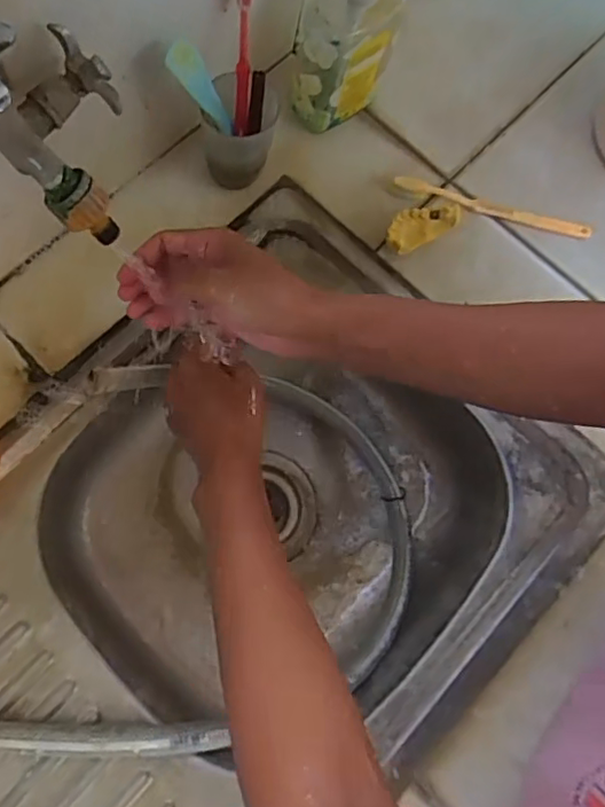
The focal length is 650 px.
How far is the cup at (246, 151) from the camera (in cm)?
56.5
